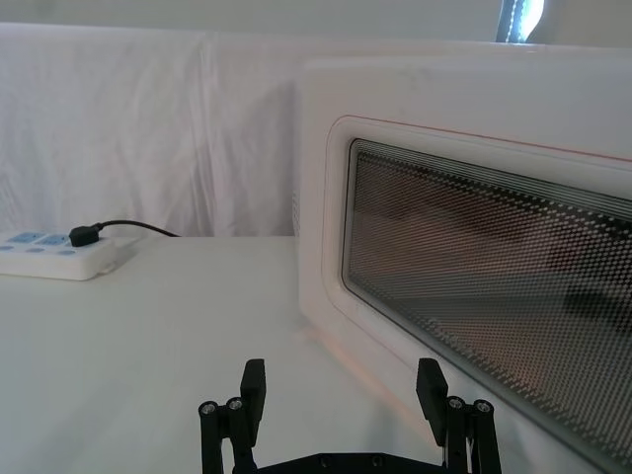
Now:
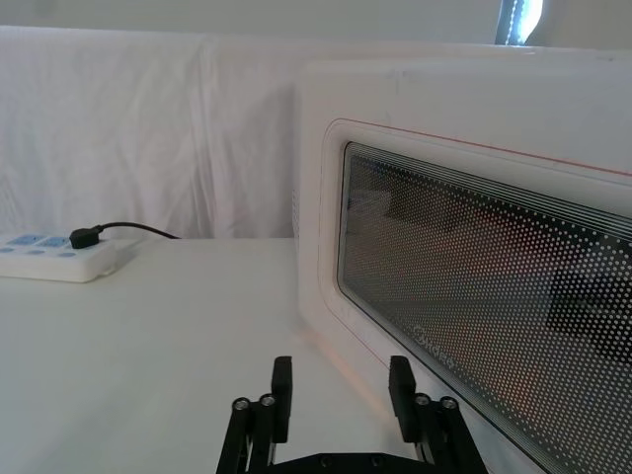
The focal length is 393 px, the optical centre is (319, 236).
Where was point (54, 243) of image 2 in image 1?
[54, 241]
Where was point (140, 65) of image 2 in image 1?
[140, 62]
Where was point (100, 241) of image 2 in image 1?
[99, 239]
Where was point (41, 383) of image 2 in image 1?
[41, 381]
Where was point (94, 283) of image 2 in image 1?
[93, 281]
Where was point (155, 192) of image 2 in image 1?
[155, 190]
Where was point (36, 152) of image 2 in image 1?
[35, 150]
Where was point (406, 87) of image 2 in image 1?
[410, 81]
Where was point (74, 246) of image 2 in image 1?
[74, 244]
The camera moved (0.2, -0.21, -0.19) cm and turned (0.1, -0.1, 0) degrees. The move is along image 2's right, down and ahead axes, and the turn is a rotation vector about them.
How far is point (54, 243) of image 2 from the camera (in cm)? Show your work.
In image 1: (54, 241)
Lens distortion: small
Without the rotation = (54, 241) rotated by (-0.1, 0.1, 0) degrees = (55, 242)
Shift in x = 55 - 54 = 1 px, too small to triangulate
Depth by eye ≈ 50.3 cm
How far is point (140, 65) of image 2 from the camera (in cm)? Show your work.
In image 1: (140, 62)
Lens distortion: small
Without the rotation = (140, 62) rotated by (-0.1, 0.1, 0) degrees = (141, 63)
Shift in y = 63 - 65 = -2 px, too small to triangulate
Depth by eye ≈ 57.8 cm
